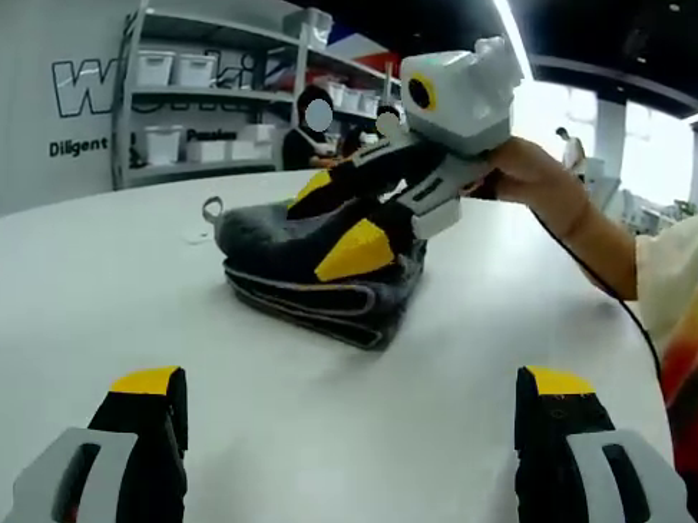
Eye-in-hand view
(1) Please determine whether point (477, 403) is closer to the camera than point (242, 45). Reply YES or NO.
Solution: YES
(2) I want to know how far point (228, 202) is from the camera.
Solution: 2.1ft
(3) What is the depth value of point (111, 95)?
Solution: 5.1ft
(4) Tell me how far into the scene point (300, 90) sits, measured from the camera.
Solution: 7.6ft
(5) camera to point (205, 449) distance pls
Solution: 0.4ft
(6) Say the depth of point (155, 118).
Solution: 6.5ft
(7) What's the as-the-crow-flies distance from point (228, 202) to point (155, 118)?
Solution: 7.1ft
